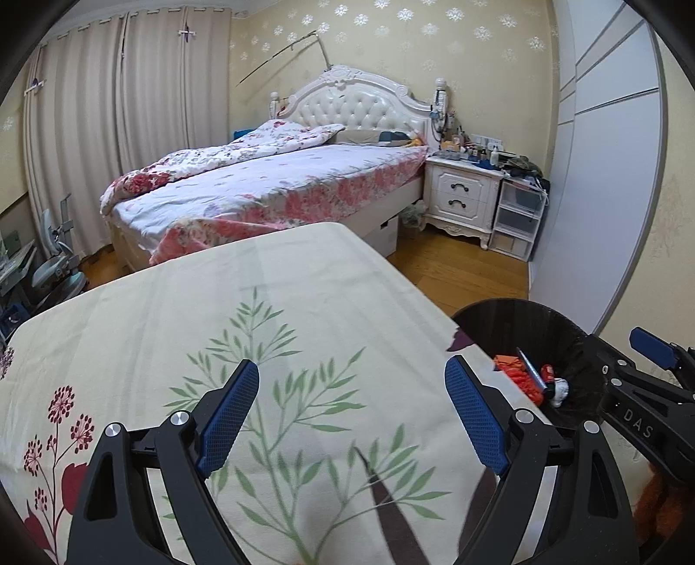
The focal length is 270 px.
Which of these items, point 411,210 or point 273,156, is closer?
point 273,156

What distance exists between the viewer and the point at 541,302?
963mm

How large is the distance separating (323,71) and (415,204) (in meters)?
1.73

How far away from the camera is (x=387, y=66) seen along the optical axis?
5.394 feet

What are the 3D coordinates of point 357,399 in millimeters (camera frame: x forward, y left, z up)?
(183, -4, -78)

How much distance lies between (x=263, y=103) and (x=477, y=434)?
3417 mm

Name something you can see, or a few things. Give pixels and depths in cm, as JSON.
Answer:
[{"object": "tabletop", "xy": [216, 304], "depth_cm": 27.2}]

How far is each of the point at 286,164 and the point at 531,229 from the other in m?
1.55

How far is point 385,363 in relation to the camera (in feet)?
0.68

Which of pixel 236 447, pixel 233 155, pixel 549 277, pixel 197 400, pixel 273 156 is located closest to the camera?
pixel 236 447

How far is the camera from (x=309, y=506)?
119mm

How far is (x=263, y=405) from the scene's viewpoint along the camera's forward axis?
0.581 ft

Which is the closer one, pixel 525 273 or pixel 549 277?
pixel 549 277

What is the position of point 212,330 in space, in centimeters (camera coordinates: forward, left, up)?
(23.9, 13.8, -3.9)

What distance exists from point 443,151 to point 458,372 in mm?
1973

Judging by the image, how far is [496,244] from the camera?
5.425 feet

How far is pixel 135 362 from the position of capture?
0.20 m

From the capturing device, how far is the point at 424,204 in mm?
1630
